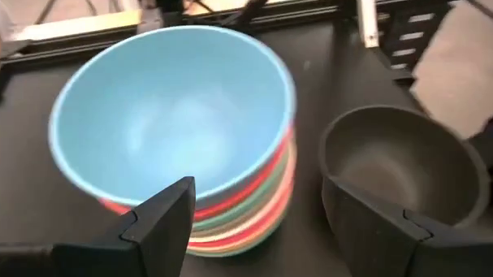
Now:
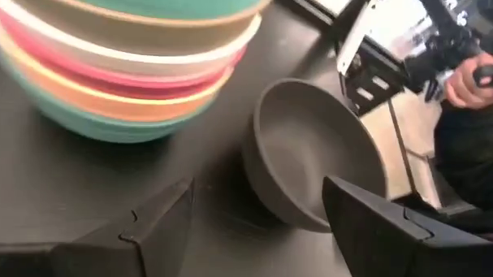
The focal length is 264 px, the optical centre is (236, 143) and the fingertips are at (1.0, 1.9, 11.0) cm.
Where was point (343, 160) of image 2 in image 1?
[425, 157]
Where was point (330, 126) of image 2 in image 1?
[394, 129]
